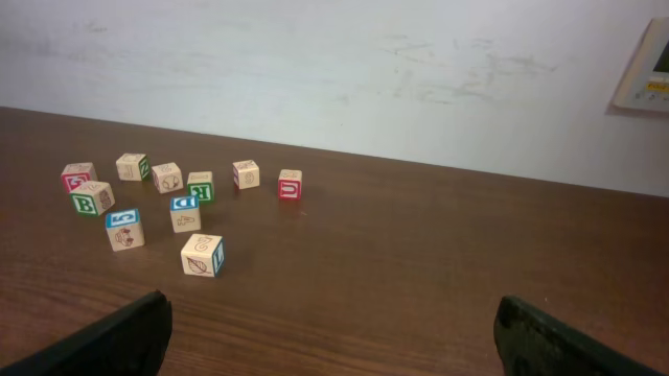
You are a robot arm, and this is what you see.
Tell me the distance from the viewpoint to the spot at pixel (30, 210). (in cm) Number only.
40.7

Please report how much more distance separates the camera from the spot at pixel (365, 156) than from the spot at pixel (71, 263). (in cm) Number only.
29.5

For this image, is the camera closer to the spot at pixel (102, 140) or not, when compared with the spot at pixel (409, 310)? Reply YES or NO.
NO.

From the camera, how far is the spot at pixel (157, 187)? (in cm) Number only.
47.0

